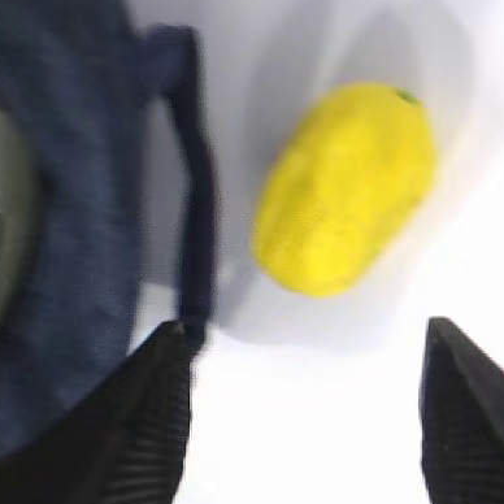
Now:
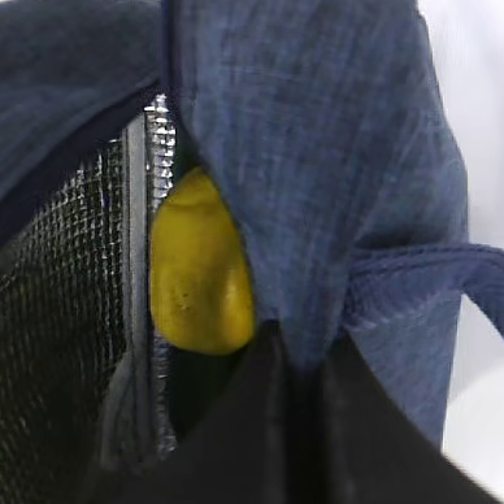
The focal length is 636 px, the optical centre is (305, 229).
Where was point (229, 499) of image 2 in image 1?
on the gripper
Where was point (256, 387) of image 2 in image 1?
on the gripper
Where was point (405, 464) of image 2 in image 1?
on the gripper
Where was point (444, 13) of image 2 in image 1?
out of view
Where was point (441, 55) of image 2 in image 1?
out of view
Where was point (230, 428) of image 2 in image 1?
on the gripper
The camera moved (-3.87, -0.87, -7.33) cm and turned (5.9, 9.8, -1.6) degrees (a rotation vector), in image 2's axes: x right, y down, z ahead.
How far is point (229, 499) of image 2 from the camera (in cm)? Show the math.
Match in image 1: it moves with the camera, so can't triangulate
Depth ~ 6.7 cm
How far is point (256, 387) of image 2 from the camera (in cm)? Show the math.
Match in image 1: it moves with the camera, so can't triangulate
Depth ~ 9.3 cm
